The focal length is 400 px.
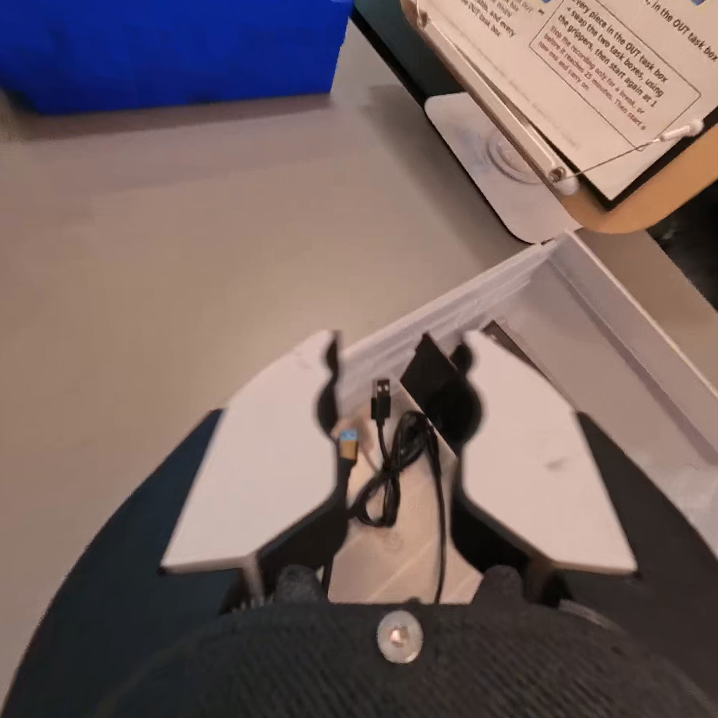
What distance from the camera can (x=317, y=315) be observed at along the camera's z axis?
332mm

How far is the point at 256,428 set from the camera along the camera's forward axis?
0.295 ft

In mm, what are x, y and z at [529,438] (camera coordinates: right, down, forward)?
(37, 17, 81)

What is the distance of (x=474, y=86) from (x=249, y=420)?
0.364 meters

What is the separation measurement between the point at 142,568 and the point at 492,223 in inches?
17.02

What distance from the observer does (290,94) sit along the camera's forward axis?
1.403ft

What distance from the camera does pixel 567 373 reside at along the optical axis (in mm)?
336

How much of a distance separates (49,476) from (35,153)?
0.848 feet

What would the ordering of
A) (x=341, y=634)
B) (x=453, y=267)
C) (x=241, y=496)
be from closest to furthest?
(x=341, y=634)
(x=241, y=496)
(x=453, y=267)

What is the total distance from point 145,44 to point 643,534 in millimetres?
442

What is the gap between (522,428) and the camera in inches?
3.31

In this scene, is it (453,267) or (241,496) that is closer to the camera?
(241,496)

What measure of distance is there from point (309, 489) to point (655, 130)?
0.354 meters

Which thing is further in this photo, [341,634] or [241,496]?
[241,496]

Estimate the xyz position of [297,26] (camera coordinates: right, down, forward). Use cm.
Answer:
(-5.2, -29.7, 36.3)

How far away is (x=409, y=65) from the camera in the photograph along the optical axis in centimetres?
49.6

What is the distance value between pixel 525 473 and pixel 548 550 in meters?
0.016

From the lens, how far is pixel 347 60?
47.5 cm

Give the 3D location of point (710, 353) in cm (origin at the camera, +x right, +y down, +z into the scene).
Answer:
(39.2, -0.6, 40.0)

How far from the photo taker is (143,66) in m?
0.349

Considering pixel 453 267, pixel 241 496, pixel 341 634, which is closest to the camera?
pixel 341 634

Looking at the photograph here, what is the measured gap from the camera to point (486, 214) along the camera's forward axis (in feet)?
1.373
